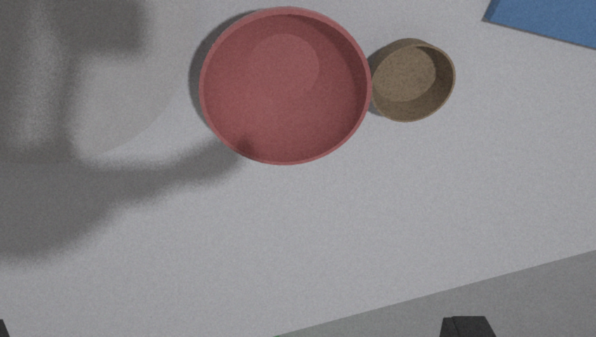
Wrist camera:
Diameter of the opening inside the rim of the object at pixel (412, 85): 53 millimeters
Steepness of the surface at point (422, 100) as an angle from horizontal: 78 degrees
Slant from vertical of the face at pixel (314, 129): 33 degrees
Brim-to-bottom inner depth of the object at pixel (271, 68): 39 millimeters
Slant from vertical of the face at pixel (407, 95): 90 degrees
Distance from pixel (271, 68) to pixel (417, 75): 101 millimeters
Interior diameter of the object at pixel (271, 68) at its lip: 98 millimeters
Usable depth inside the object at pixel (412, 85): 19 millimeters
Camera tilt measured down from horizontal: 53 degrees
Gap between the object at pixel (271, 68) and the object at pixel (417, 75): 10 millimeters
